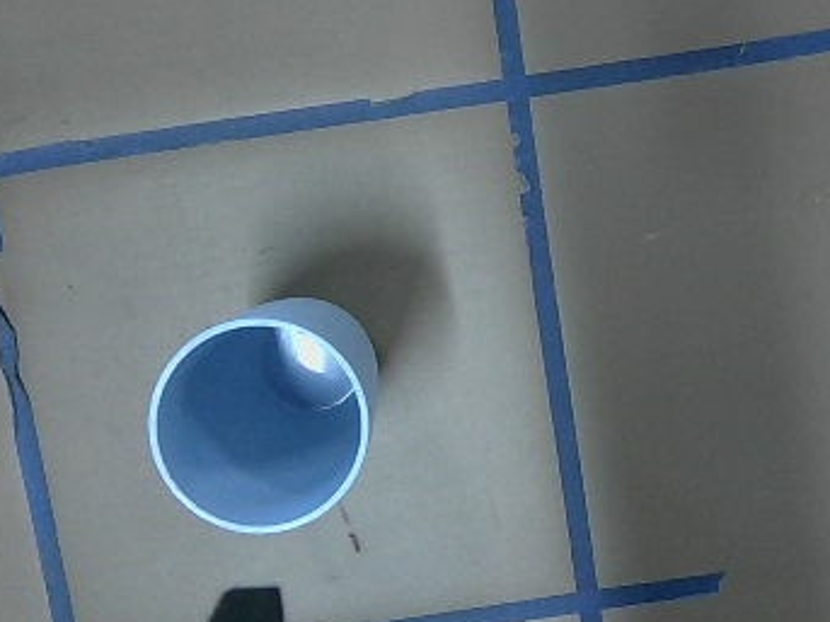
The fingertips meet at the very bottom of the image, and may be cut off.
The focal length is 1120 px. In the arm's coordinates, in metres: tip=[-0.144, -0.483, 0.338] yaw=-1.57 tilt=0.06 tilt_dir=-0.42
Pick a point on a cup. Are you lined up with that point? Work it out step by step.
Cup: pixel (264, 400)
Where the gripper would land: (548, 293)
Error right in the picture ~ -0.128 m
Error up in the picture ~ -0.044 m
Picture right, in the arm's axes = (cos(yaw), sin(yaw)) = (cos(-1.57), sin(-1.57)) = (0.001, -1.000)
Picture up, in the arm's axes = (-sin(yaw), cos(yaw)) = (1.000, 0.001)
Move = error right * picture right + error up * picture up = -0.128 * (0.001, -1.000) + (-0.044) * (1.000, 0.001) = (-0.044, 0.128) m
New position = tip + move = (-0.144, -0.483) + (-0.044, 0.128) = (-0.188, -0.355) m
Length of the move = sqrt((-0.044)**2 + 0.128**2) = 0.135 m
Lined up (within 0.02 m)? 0.135 >= 0.02, so no
